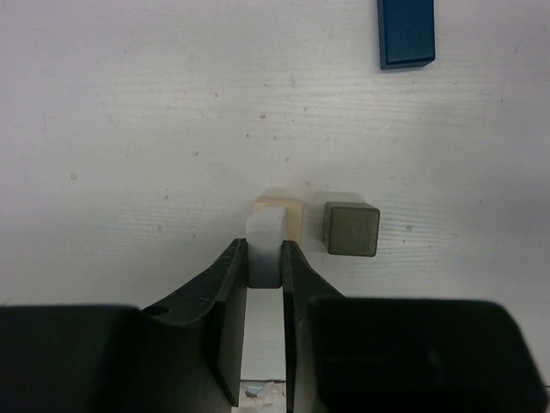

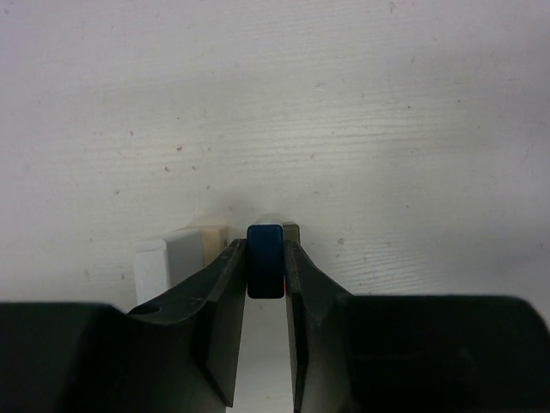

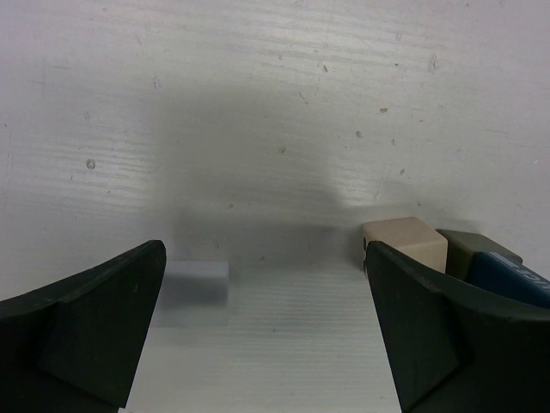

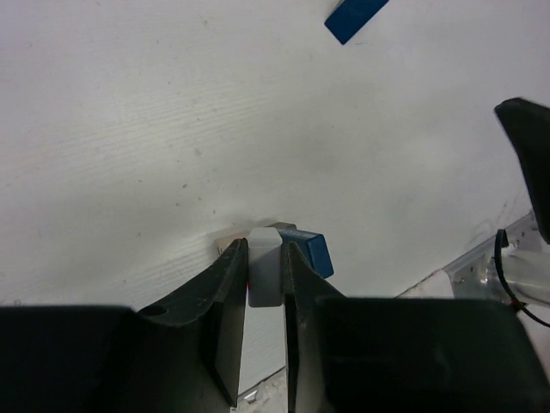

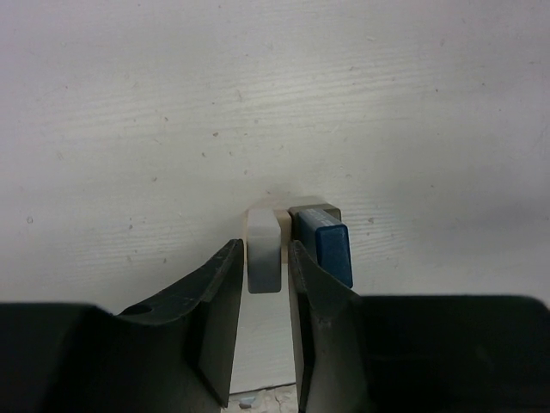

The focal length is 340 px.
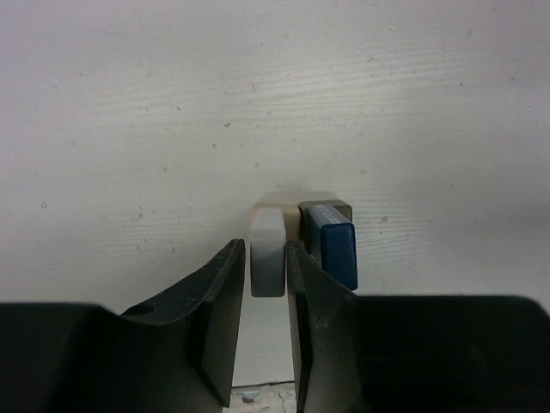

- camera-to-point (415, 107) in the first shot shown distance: 21.6 cm
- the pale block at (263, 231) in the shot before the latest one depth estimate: 15.2 cm
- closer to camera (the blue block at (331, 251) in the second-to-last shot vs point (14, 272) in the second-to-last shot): the blue block at (331, 251) in the second-to-last shot
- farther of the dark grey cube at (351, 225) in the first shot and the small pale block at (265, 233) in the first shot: the dark grey cube
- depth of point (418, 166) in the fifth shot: 23.7 cm
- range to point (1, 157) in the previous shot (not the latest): 21.2 cm
